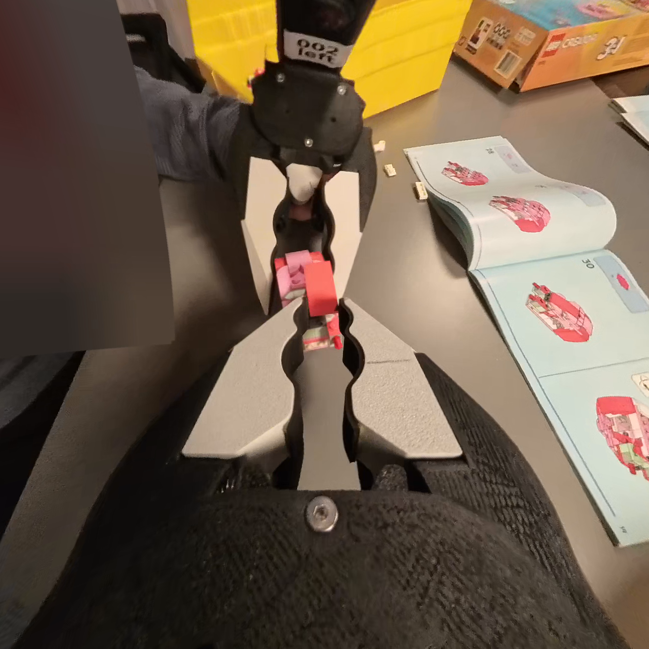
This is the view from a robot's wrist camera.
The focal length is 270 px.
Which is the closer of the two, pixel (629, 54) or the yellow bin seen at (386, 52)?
yellow bin seen at (386, 52)
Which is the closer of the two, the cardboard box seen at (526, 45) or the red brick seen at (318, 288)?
red brick
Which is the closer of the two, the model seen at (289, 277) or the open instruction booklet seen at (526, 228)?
model
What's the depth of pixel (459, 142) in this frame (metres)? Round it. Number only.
0.34
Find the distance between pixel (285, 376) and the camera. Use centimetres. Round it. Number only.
9
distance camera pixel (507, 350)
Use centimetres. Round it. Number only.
21
